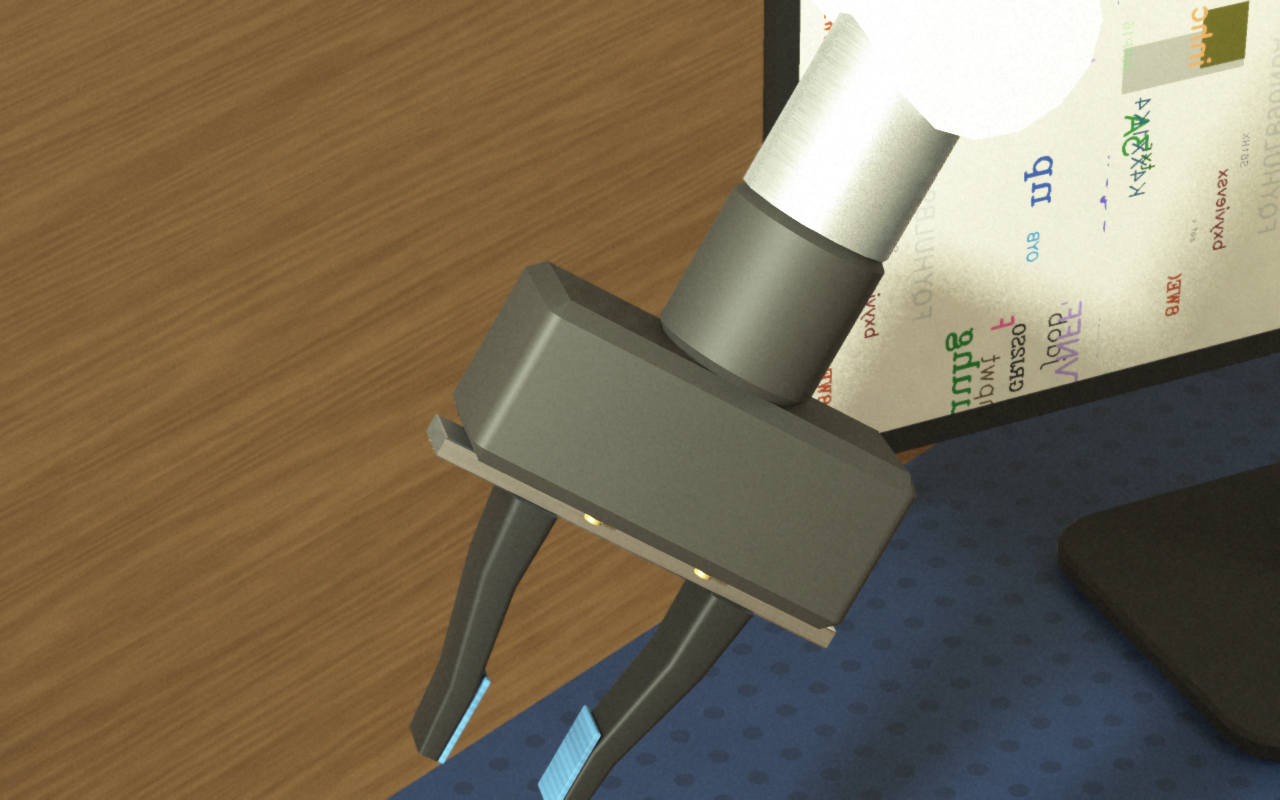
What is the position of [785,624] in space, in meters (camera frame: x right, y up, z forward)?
(0.039, -0.060, 1.121)

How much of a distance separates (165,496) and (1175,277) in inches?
78.57

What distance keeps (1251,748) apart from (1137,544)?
0.131 meters

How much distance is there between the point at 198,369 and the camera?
11.762 feet

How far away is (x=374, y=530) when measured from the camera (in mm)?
3372

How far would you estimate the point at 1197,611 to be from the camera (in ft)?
5.304

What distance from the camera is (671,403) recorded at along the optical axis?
1082 millimetres

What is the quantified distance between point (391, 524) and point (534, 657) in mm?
221

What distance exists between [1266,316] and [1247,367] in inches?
9.80

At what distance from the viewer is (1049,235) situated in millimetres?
1477

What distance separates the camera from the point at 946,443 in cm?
173.9

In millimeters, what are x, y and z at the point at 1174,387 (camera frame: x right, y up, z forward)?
(228, 5, 1775)

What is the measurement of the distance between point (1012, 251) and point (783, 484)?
1.303 ft

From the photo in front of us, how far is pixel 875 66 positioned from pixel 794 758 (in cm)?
53.2

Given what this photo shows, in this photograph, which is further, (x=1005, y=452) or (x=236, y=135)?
(x=236, y=135)

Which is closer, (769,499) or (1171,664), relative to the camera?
(769,499)

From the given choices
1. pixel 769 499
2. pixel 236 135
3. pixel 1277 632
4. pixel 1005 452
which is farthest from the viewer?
pixel 236 135

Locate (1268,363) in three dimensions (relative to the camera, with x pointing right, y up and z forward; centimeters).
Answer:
(27.0, 1.6, 179.1)

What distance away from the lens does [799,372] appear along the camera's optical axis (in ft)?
3.574

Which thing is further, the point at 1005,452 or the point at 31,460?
the point at 31,460

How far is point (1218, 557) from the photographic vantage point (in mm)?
1648

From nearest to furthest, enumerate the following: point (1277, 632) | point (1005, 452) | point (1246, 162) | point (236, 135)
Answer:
point (1246, 162) → point (1277, 632) → point (1005, 452) → point (236, 135)

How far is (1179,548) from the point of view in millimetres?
1654
